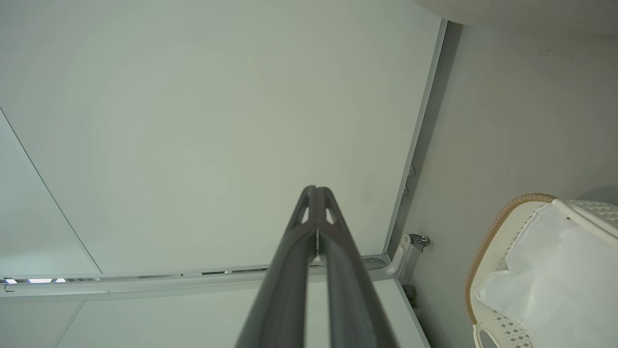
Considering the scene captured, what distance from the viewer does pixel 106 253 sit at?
2.804ft

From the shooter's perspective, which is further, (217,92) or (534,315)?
(217,92)

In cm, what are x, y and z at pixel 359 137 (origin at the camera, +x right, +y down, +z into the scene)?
(16.0, -17.0, 76.8)

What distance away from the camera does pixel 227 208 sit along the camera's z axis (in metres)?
0.841

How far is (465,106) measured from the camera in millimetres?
658

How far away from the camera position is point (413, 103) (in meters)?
0.721

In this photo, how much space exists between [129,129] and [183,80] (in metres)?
0.209

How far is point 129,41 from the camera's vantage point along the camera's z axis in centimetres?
53.9

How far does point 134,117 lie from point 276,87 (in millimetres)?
396

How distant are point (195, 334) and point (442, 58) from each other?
113.7 centimetres

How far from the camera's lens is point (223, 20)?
1.849ft

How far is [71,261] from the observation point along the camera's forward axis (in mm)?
835

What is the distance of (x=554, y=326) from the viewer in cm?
37.6

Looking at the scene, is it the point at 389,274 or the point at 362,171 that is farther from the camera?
the point at 389,274

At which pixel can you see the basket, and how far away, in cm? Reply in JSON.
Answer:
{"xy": [487, 241], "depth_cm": 41.2}

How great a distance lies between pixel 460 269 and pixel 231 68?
871 millimetres

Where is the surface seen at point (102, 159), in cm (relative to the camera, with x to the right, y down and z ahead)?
(-60.9, -8.9, 67.0)

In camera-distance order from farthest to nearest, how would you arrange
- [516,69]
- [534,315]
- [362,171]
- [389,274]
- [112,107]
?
[389,274], [362,171], [112,107], [516,69], [534,315]
